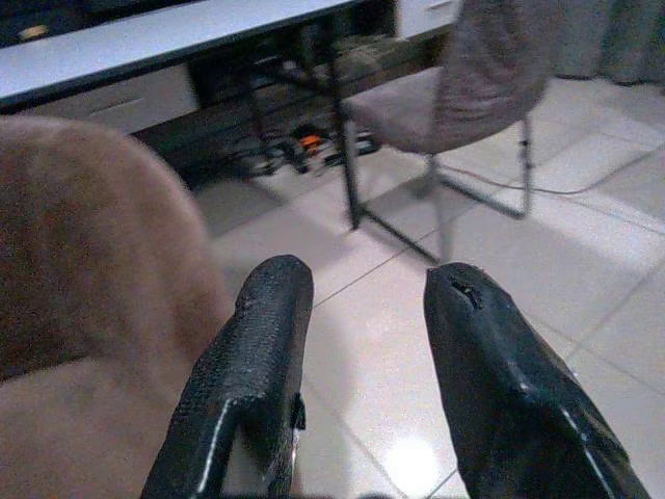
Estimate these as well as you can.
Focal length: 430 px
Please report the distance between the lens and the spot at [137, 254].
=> 52.1 cm
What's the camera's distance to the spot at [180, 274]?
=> 51.2 cm
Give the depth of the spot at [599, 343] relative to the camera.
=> 101.6 cm
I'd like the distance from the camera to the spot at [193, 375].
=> 6.4 cm
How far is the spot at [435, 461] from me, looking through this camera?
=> 86.0 cm
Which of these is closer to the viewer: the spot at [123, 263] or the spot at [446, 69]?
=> the spot at [123, 263]
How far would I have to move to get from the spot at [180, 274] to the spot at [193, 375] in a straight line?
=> 48.0 cm
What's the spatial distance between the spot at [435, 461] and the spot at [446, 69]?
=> 83.2 cm
